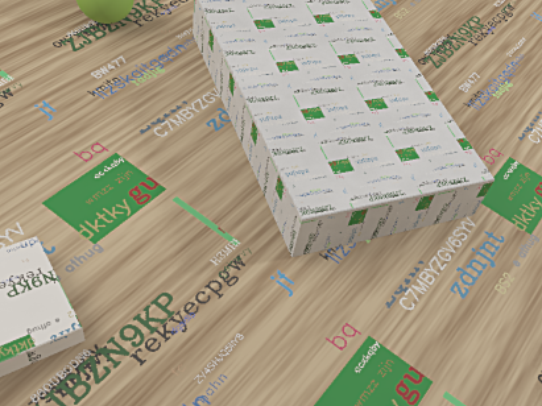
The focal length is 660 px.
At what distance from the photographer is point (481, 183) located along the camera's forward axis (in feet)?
1.928

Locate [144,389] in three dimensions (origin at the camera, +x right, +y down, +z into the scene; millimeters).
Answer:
(-92, 136, 481)

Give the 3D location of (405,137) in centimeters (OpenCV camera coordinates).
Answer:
(12.5, -6.1, 60.8)

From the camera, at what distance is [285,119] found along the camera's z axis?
0.602m

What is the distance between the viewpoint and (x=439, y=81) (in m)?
0.758

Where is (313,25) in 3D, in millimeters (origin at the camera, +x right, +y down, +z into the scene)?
(45, -186, 698)

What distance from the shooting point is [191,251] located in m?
0.564

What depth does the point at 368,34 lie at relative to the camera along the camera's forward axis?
702 millimetres

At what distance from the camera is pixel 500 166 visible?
68.0cm

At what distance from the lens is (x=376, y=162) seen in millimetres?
582

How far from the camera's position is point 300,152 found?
0.578 m

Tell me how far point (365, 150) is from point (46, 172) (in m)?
0.283

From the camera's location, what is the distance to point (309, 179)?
55.8cm
